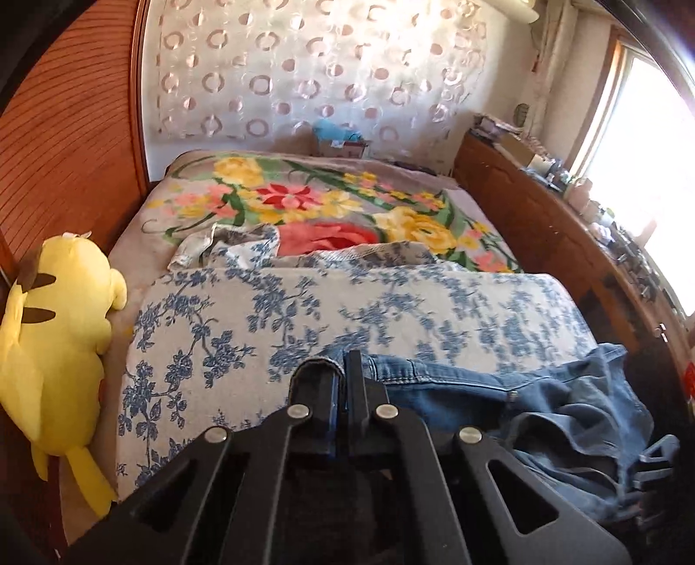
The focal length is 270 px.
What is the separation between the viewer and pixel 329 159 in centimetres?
113.5

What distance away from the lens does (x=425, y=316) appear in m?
0.29

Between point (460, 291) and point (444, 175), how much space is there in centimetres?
205.3

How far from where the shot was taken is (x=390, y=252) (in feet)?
2.28

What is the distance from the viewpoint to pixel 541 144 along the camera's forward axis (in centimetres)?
138.5

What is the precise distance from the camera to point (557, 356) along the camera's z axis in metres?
0.29

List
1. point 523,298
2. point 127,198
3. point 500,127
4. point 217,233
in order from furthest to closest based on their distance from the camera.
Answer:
point 500,127
point 127,198
point 217,233
point 523,298

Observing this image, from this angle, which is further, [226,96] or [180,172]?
[226,96]

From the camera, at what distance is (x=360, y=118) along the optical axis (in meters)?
1.59

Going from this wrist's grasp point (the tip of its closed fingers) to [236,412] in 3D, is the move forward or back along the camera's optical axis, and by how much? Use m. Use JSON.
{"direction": "forward", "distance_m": 0.050}

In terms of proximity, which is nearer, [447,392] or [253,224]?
[447,392]

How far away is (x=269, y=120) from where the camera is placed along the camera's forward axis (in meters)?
1.48

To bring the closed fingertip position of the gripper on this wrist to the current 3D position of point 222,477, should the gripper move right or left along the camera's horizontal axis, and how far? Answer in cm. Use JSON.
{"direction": "left", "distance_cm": 3.2}

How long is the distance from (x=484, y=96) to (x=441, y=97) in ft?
1.41

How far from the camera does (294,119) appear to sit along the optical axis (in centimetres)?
151.8

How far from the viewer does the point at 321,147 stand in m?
1.53

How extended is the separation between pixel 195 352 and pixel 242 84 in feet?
5.85

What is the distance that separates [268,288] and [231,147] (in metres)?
1.78

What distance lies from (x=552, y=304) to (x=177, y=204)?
99.2 centimetres

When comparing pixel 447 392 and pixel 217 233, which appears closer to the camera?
pixel 447 392

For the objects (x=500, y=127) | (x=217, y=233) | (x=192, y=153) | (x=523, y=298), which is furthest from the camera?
(x=500, y=127)

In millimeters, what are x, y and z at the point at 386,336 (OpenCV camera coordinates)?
(40, 46, 260)

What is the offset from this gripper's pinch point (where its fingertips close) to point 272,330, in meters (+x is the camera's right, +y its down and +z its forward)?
(-0.067, 0.003, 0.106)

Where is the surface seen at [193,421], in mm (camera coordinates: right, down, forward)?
(-118, 103, 165)

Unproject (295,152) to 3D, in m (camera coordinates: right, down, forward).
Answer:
(-0.353, -0.969, 1.696)

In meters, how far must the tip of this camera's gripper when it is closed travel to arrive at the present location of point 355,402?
0.04

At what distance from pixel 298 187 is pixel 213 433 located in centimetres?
98.9
